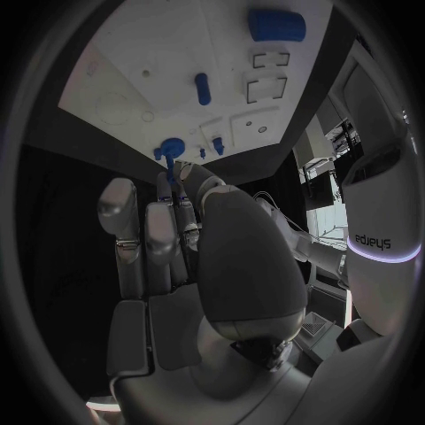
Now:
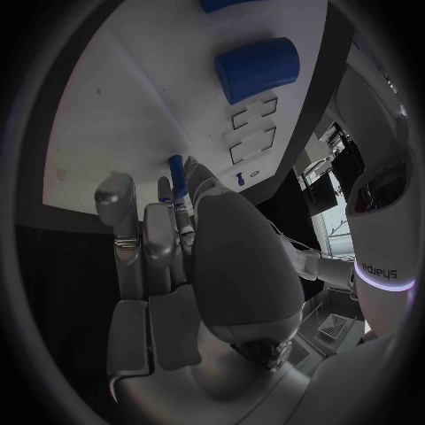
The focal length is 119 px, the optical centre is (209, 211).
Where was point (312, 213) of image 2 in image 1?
[308, 208]
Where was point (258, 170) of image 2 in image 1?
[266, 126]
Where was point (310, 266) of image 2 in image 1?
[301, 247]
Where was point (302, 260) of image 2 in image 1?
[294, 239]
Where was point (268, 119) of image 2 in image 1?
[281, 70]
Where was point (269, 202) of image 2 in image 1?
[268, 185]
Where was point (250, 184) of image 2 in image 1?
[256, 145]
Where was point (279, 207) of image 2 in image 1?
[277, 192]
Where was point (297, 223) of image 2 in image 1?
[293, 212]
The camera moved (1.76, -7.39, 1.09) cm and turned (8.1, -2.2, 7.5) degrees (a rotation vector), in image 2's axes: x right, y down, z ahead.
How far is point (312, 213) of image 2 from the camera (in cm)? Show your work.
In image 1: (308, 208)
Lens distortion: too large to triangulate
Depth: about 133.8 cm
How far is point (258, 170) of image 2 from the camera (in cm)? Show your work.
In image 1: (266, 126)
Lens distortion: too large to triangulate
Depth: about 25.6 cm
